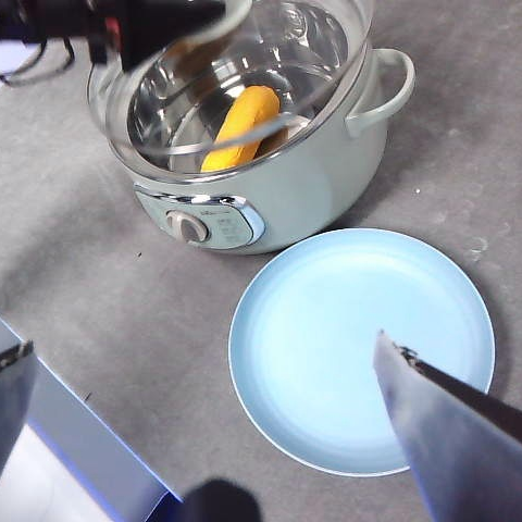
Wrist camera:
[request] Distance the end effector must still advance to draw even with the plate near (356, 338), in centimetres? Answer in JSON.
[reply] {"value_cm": 23.7}
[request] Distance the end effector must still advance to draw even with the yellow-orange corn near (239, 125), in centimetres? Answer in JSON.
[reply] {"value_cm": 35.3}
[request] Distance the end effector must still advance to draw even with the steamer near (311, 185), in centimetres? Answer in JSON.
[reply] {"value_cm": 27.3}
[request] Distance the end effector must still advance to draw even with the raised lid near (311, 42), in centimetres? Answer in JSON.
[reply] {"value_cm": 39.0}
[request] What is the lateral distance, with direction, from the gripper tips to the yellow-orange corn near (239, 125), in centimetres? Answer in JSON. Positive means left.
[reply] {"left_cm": -2.8}
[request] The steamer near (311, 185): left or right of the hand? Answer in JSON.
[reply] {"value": "right"}
